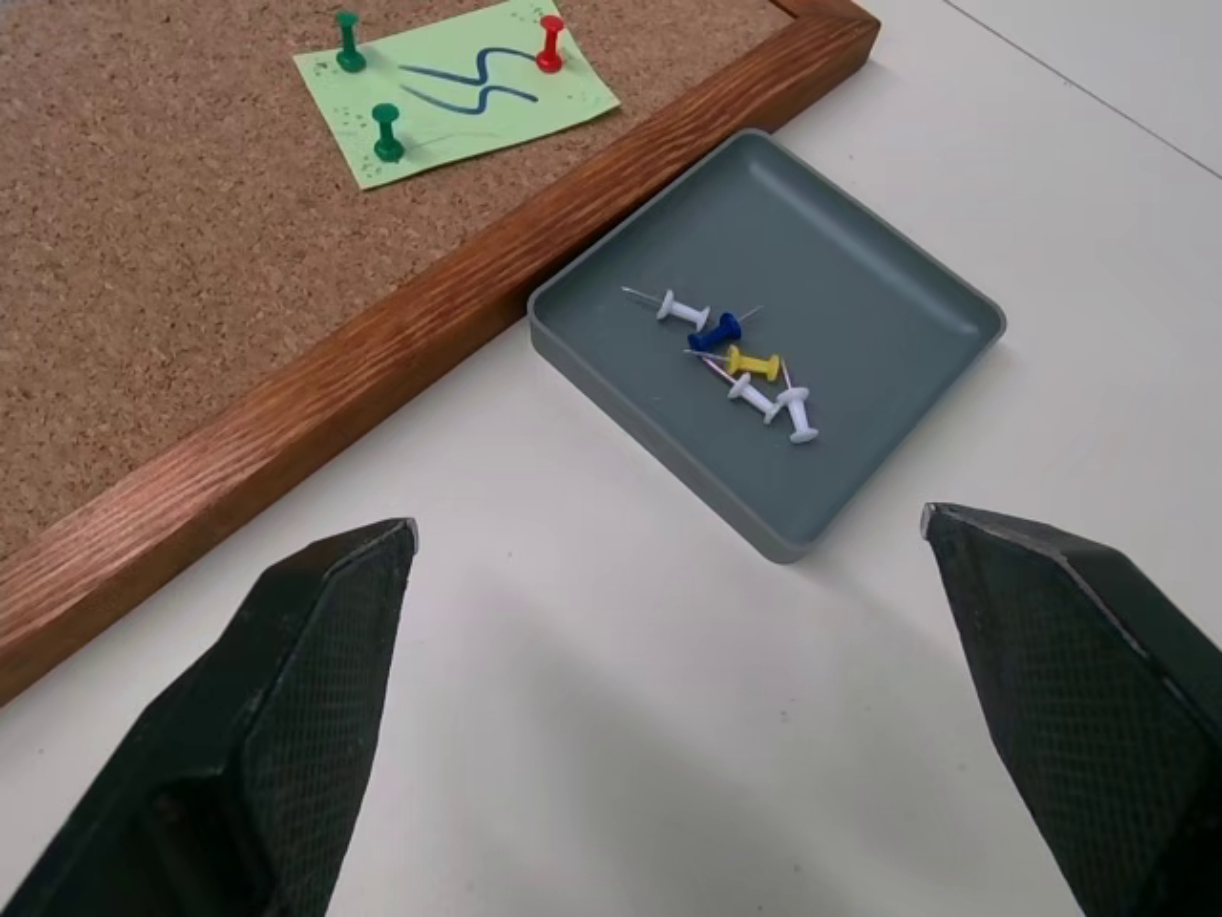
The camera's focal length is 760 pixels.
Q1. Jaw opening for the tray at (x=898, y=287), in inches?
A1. 3.5 inches

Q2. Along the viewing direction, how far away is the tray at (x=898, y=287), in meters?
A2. 0.204 meters

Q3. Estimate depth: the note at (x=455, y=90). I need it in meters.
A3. 0.209 meters

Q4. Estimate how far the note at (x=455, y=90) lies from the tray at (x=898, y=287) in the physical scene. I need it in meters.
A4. 0.134 meters

